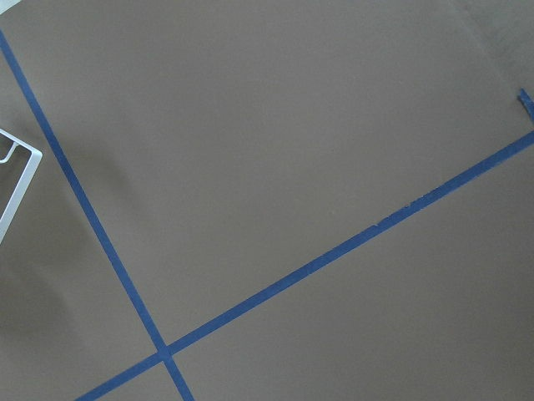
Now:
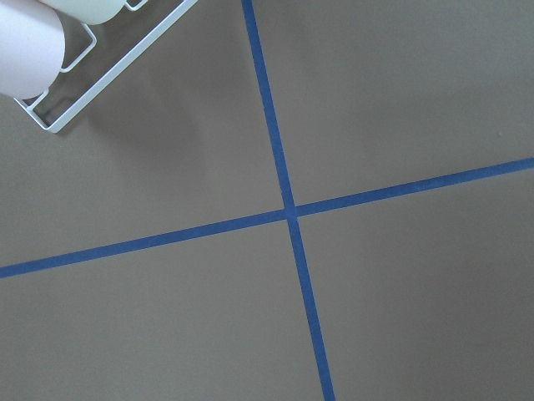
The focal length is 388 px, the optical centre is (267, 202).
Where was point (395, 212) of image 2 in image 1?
[258, 323]
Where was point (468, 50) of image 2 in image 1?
[277, 143]
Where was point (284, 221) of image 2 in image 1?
[161, 364]
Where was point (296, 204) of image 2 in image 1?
[167, 343]
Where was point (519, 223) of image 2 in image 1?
[381, 295]
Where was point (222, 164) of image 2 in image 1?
[92, 327]
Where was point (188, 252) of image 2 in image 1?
out of view
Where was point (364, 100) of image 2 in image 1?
[196, 226]
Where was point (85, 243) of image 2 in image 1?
out of view
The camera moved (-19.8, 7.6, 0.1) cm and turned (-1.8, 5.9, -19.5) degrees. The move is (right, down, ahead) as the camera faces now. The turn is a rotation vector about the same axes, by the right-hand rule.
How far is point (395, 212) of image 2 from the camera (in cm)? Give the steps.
Match in image 1: (258, 323)
Lens distortion: small
With the camera's turn undone = (258, 323) rotated by (1.8, -5.9, 19.5) degrees = (181, 295)
Disparity in x = 181 - 395 = -214 px
Pixels from centre = 181 - 267 = -86 px
Depth = (focal length × move right - pixels from centre × move ahead) / disparity = (388 × (-19.8) - (-86) × 0.1) / (-214) = (-7682.4 - (-8.6)) / (-214) = -7673.8 / (-214) = 35.9 cm
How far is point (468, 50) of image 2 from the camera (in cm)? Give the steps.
Match in image 1: (277, 143)
Lens distortion: small
With the camera's turn undone = (277, 143) rotated by (1.8, -5.9, 19.5) degrees = (259, 131)
Disparity in x = 259 - 468 = -209 px
Pixels from centre = 259 - 267 = -8 px
Depth = (focal length × move right - pixels from centre × move ahead) / disparity = (388 × (-19.8) - (-8) × 0.1) / (-209) = (-7682.4 - (-0.8)) / (-209) = -7681.6 / (-209) = 36.8 cm
